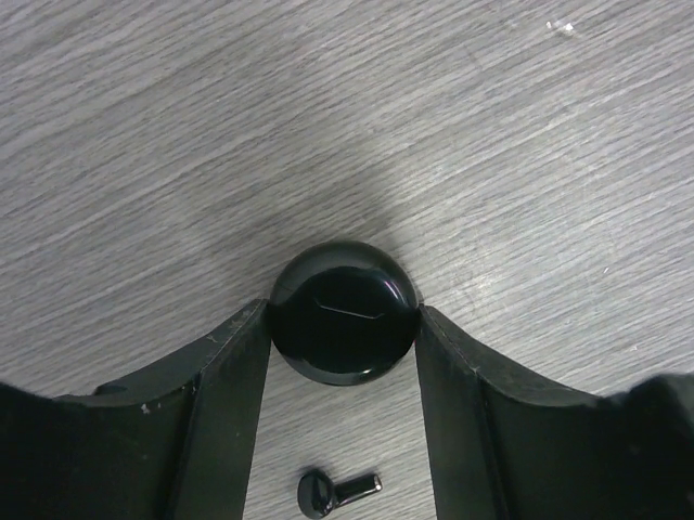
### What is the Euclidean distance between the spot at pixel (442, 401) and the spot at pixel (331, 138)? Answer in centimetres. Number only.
8.6

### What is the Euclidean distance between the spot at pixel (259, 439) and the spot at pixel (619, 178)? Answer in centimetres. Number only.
16.0

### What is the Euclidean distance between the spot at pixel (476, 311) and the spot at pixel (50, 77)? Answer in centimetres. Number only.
15.8

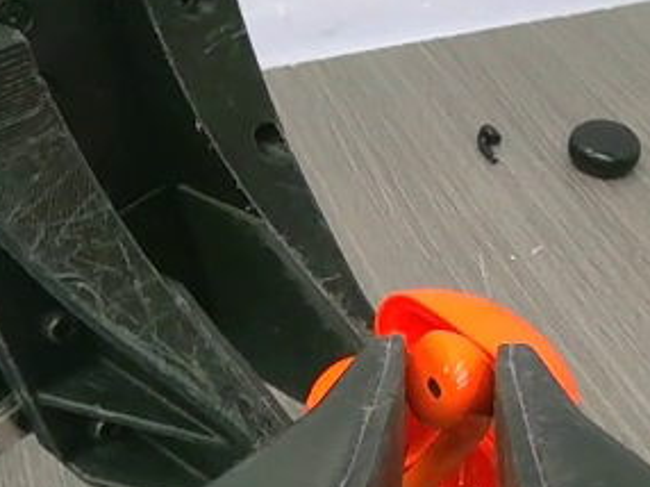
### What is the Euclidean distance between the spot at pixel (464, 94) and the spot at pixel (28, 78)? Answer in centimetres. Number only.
51.8

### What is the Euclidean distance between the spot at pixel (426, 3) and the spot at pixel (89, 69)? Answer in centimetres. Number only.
61.3

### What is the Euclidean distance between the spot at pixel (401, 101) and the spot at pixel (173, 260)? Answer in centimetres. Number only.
45.3

